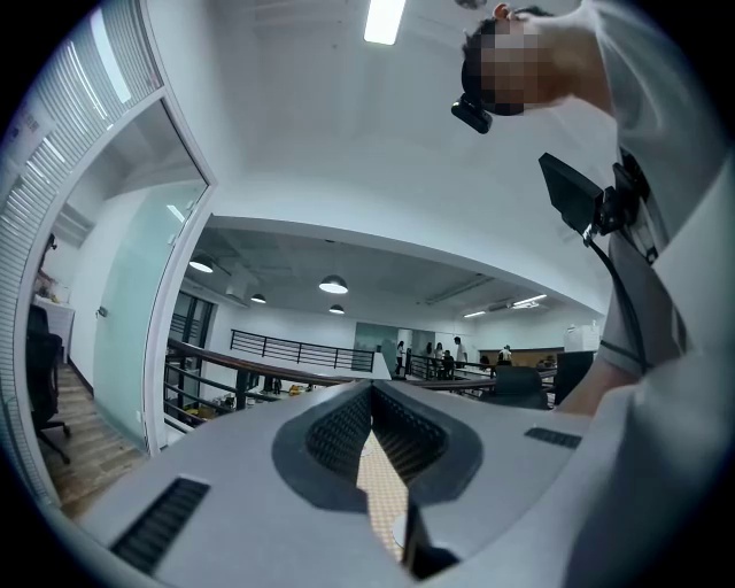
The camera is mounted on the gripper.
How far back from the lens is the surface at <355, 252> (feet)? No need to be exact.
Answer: ~14 feet
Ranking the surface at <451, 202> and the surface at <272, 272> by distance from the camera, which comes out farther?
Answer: The surface at <272, 272>
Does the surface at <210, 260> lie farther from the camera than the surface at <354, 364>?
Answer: No
